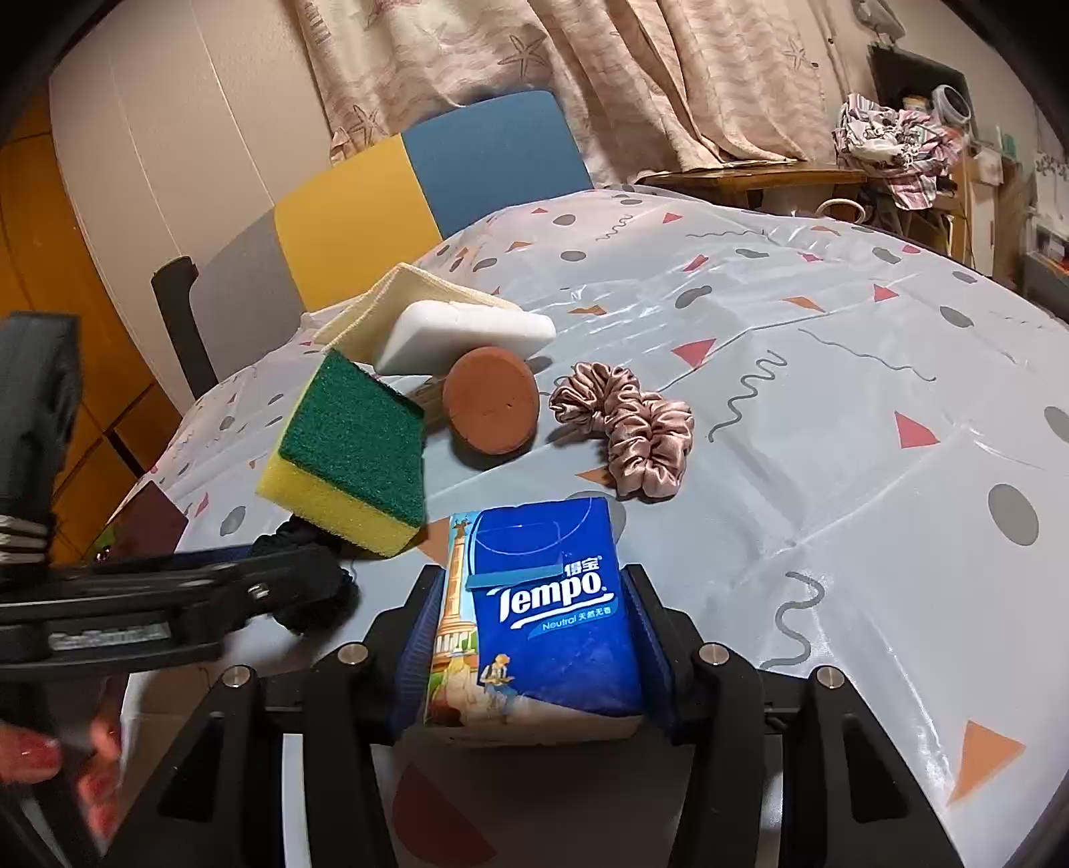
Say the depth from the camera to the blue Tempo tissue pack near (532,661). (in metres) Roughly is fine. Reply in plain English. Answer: The blue Tempo tissue pack near (532,661) has a depth from the camera of 0.09 metres.
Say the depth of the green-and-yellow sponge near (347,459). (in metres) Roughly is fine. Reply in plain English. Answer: The green-and-yellow sponge near (347,459) has a depth from the camera of 0.16 metres.
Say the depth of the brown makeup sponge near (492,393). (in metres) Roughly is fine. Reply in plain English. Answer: The brown makeup sponge near (492,393) has a depth from the camera of 0.19 metres.
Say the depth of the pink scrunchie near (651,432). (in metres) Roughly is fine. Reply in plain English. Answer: The pink scrunchie near (651,432) has a depth from the camera of 0.15 metres.
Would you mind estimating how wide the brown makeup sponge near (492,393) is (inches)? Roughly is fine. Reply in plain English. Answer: The estimated width of the brown makeup sponge near (492,393) is 2 inches.
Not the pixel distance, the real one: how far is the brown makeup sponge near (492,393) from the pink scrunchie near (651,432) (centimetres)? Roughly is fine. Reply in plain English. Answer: A straight line from the brown makeup sponge near (492,393) to the pink scrunchie near (651,432) would be 8 centimetres long.
